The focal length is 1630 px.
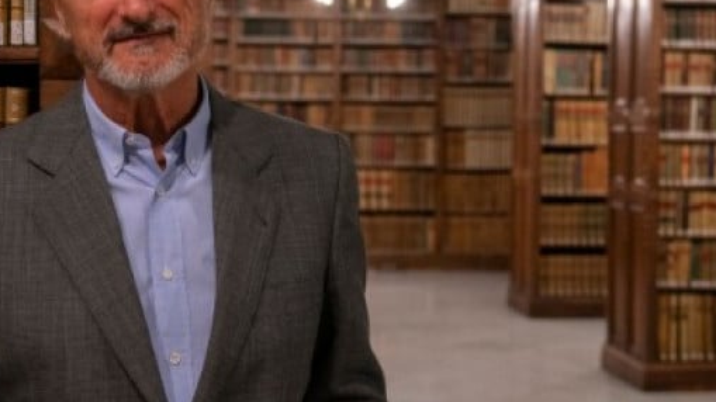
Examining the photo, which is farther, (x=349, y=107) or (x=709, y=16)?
(x=349, y=107)

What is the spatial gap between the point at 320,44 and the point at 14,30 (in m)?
13.4

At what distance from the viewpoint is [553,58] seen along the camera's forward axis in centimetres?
1224

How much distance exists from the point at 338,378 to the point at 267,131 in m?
0.33

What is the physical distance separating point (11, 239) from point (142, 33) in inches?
11.4

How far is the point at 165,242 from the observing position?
1.97 meters

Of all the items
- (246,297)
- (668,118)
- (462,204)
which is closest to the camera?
(246,297)

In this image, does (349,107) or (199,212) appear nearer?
(199,212)

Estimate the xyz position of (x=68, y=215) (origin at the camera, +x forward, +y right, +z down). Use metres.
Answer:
(1.93, -0.34, 0.02)

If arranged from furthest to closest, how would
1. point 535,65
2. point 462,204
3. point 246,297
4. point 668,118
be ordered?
point 462,204 → point 535,65 → point 668,118 → point 246,297

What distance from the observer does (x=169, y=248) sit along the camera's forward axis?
6.44 ft

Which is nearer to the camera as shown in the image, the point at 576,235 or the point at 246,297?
the point at 246,297

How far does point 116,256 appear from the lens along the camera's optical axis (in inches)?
75.1

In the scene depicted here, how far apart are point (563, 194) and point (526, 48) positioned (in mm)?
1219

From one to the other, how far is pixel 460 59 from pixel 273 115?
13.9 meters

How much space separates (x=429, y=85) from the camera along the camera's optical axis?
1606 cm

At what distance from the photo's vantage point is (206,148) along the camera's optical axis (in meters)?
2.05

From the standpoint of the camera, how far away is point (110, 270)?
190 cm

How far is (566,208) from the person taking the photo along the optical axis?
12.3m

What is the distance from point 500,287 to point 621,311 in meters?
4.74

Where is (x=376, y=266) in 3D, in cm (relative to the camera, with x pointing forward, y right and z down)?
(1598, 18, 64)

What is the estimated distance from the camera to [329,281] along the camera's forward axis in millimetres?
2049

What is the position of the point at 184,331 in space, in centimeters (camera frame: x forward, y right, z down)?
(193, -21, 15)
